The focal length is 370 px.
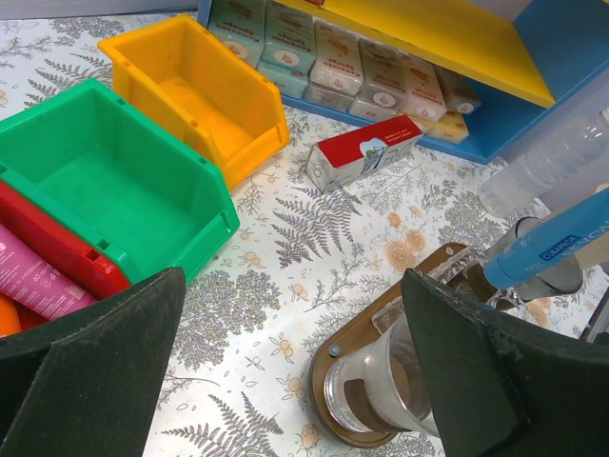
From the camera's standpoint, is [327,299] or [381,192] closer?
[327,299]

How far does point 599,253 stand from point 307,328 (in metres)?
0.463

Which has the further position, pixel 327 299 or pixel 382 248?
pixel 382 248

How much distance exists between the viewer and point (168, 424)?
289 mm

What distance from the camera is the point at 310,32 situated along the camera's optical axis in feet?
1.682

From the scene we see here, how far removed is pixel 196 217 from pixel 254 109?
0.152m

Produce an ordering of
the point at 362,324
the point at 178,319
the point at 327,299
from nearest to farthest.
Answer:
1. the point at 178,319
2. the point at 362,324
3. the point at 327,299

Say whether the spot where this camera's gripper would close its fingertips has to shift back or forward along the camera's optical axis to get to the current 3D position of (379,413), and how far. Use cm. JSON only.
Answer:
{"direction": "forward", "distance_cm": 10.8}

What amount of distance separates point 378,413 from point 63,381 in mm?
232

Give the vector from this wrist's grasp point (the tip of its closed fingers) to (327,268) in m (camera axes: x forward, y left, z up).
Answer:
(0.269, -0.036, -0.023)

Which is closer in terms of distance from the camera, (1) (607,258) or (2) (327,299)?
(2) (327,299)

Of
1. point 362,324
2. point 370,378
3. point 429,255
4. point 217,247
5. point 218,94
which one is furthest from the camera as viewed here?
point 429,255

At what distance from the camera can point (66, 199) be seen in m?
0.341

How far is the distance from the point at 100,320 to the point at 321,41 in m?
0.518

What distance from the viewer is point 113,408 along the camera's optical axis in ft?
0.304

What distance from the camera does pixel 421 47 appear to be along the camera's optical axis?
0.454m

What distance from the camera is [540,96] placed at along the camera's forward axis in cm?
52.4

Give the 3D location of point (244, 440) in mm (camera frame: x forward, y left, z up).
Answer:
(303, 43, -170)

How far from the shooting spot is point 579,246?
9.78 inches

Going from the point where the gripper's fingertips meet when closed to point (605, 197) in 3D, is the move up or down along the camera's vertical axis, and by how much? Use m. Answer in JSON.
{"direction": "up", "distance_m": 0.039}

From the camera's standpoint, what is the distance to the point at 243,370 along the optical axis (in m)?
0.330

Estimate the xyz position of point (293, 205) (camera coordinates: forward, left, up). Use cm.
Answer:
(44.3, 0.4, 3.2)

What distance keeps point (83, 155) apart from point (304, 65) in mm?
294

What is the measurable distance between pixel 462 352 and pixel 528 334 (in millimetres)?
19

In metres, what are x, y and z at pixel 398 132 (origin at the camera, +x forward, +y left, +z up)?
(0.514, -0.140, 0.137)

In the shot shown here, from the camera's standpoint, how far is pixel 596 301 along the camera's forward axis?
1.902ft

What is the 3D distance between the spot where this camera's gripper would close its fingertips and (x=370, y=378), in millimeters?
143
